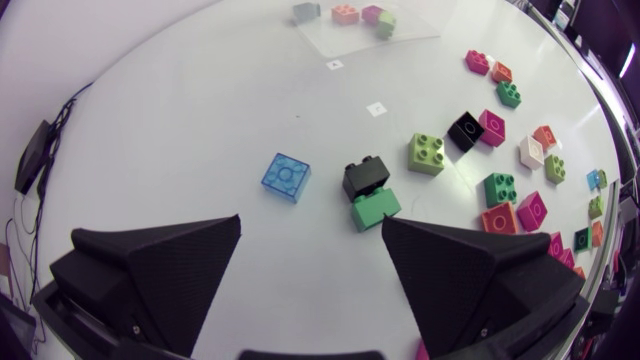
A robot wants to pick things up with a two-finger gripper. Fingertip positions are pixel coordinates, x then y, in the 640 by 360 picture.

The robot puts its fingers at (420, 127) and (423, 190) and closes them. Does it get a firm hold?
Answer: Yes

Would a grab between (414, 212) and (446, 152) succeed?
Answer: No

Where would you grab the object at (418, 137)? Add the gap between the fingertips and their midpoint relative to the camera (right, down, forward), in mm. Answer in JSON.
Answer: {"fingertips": [[398, 151], [447, 162]], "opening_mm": 54, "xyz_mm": [109, -6, 199]}

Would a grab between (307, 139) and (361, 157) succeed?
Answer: No

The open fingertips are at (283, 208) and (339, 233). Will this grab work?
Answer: No

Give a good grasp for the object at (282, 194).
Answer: [[262, 169], [315, 192]]

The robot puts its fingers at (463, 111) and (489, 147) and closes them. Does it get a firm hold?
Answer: No

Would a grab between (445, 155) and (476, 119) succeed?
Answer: No

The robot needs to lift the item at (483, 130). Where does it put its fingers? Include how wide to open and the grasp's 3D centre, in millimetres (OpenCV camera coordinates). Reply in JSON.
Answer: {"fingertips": [[436, 112], [487, 159]], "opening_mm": 80, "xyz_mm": [166, -30, 206]}

